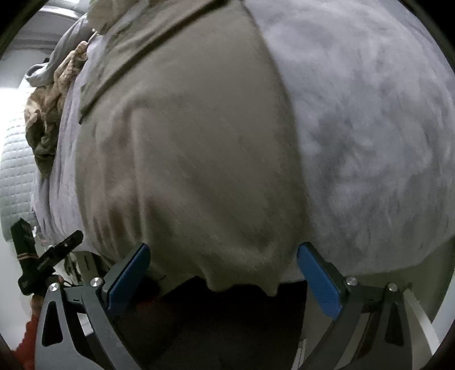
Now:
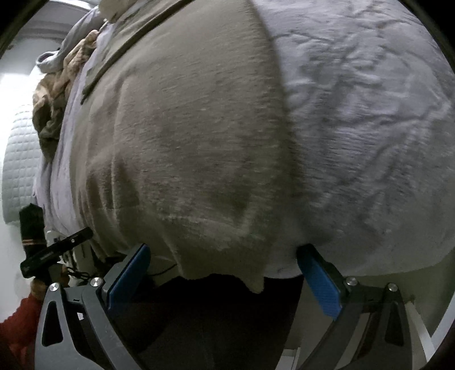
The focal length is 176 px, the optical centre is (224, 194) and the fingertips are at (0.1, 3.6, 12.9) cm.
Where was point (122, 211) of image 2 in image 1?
[152, 241]
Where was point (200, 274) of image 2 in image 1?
[225, 286]
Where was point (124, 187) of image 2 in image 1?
[155, 223]
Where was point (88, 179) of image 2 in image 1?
[110, 210]
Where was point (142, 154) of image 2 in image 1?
[171, 196]
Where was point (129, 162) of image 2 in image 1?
[158, 201]
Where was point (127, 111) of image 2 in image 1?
[145, 149]
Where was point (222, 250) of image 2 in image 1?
[249, 270]
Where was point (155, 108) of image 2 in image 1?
[179, 151]
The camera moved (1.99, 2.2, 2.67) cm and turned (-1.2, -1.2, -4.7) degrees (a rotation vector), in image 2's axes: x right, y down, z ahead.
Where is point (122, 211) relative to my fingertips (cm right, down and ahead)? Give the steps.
Match in image 1: (152, 241)
Lens distortion: too large to triangulate
Depth ≈ 13.1 cm
Right of the camera ≈ -8.7 cm
Down from the camera ≈ 1.5 cm
Offset = (right, down, depth) - fingertips = (-8.7, 1.5, 13.1) - (0.1, 3.6, 12.9) = (-8.8, -2.1, 0.2) cm
Between the fingers? no
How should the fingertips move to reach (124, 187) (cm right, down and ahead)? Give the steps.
Match in image 1: (155, 223)
Lens distortion: too large to triangulate
Depth ≈ 12.6 cm
Right of the camera ≈ -8.2 cm
Down from the camera ≈ -0.5 cm
Offset = (right, down, depth) - fingertips = (-8.2, -0.5, 12.6) - (0.1, 3.6, 12.9) = (-8.3, -4.1, -0.3) cm
Between the fingers? no
